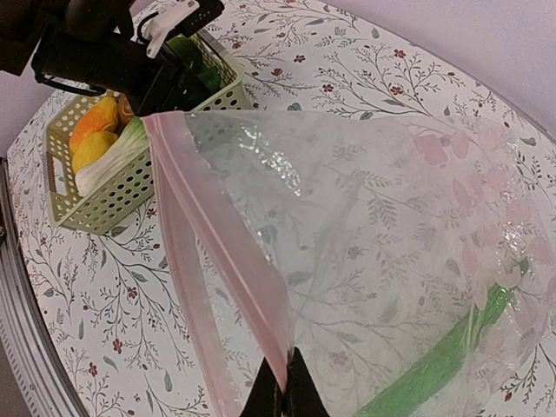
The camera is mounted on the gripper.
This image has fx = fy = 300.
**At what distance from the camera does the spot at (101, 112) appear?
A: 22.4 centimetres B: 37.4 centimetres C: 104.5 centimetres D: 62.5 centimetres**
B

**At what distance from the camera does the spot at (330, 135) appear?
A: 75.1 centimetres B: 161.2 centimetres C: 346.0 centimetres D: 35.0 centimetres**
D

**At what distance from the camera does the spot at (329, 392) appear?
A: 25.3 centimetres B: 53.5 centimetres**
A

